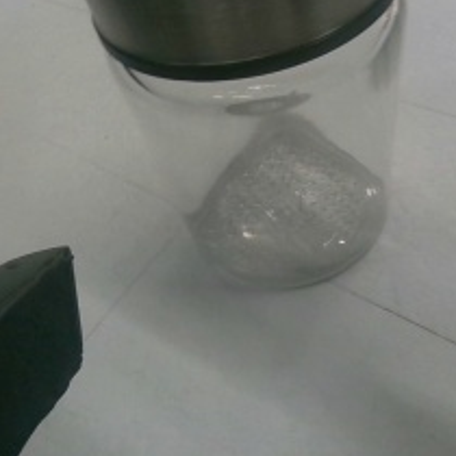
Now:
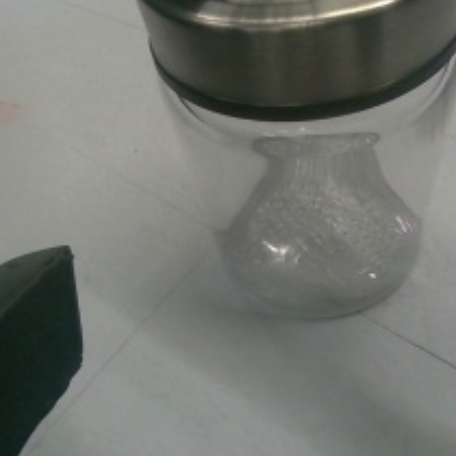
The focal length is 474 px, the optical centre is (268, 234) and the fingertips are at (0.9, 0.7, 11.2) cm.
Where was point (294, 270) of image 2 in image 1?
[263, 241]
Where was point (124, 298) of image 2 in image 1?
[97, 280]
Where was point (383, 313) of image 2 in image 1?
[351, 279]
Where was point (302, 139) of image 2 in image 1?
[252, 100]
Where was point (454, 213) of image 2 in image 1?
[420, 179]
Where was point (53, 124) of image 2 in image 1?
[23, 117]
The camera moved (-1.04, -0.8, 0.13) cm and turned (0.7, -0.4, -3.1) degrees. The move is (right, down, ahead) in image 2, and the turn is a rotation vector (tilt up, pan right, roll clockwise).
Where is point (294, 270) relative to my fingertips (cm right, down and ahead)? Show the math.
Match in image 1: (263, 241)
Lens distortion: small
Corrected for the turn = (263, 241) rotated by (-0.7, 0.4, 3.1) degrees = (266, 247)
Shift in x = 266 - 294 = -28 px
Pixels from centre = 266 - 268 = -2 px
Depth = (focal length * move right - pixels from centre * move ahead) / shift = (474 * (-1.04) - (-2) * 0.13) / (-28) = (-492.96 - (-0.26)) / (-28) = -492.7 / (-28) = 17.6 cm
Right of the camera = (x - centre x) * depth / focal length = (294 - 268) * 17.6 / 474 = 1.0 cm
Down from the camera = (y - centre y) * depth / focal length = (270 - 234) * 17.6 / 474 = 1.3 cm
From the fingertips = (right, down, depth) - fingertips = (1.0, 1.3, 17.6) - (0.9, 0.7, 11.2) = (0.1, 0.6, 6.4) cm
Between the fingers? no
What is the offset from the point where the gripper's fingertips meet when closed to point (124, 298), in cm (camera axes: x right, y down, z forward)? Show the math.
Match in image 1: (97, 280)
Lens distortion: small
Corrected for the turn = (97, 280) rotated by (-0.7, 0.4, 3.1) degrees = (98, 277)
Shift in x = 98 - 124 = -26 px
Pixels from centre = 98 - 268 = -170 px
Depth = (focal length * move right - pixels from centre * move ahead) / shift = (474 * (-1.04) - (-170) * 0.13) / (-26) = (-492.96 - (-22.1)) / (-26) = -470.86 / (-26) = 18.1 cm
Right of the camera = (x - centre x) * depth / focal length = (124 - 268) * 18.1 / 474 = -5.5 cm
Down from the camera = (y - centre y) * depth / focal length = (298 - 234) * 18.1 / 474 = 2.4 cm
From the fingertips = (right, down, depth) - fingertips = (-5.5, 2.4, 18.1) - (0.9, 0.7, 11.2) = (-6.4, 1.7, 6.9) cm
Between the fingers? no
